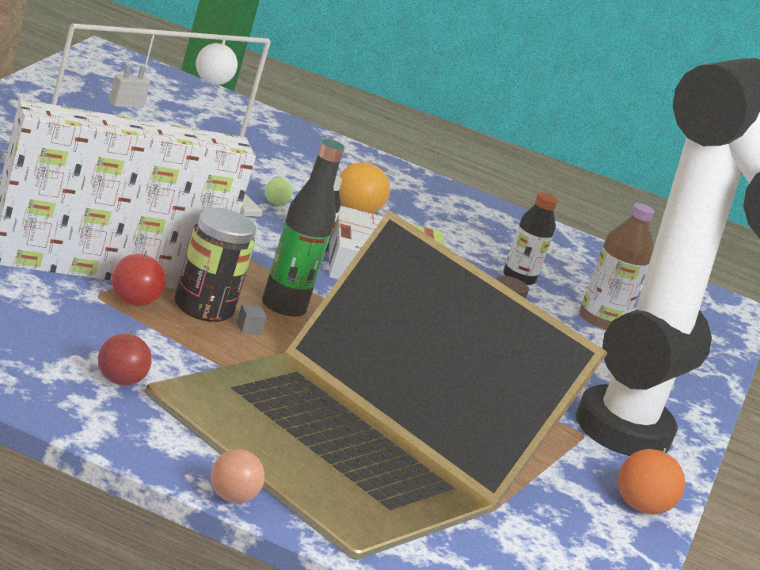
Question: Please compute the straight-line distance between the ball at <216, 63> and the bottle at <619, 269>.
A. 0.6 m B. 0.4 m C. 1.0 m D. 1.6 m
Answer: A

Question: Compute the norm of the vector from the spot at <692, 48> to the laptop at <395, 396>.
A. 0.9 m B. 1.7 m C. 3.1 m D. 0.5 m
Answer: C

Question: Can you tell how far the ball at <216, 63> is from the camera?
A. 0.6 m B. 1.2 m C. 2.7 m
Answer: C

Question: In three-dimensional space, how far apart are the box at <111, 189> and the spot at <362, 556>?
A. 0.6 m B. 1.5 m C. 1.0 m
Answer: A

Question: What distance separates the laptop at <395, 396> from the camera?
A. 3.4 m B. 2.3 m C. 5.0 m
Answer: B

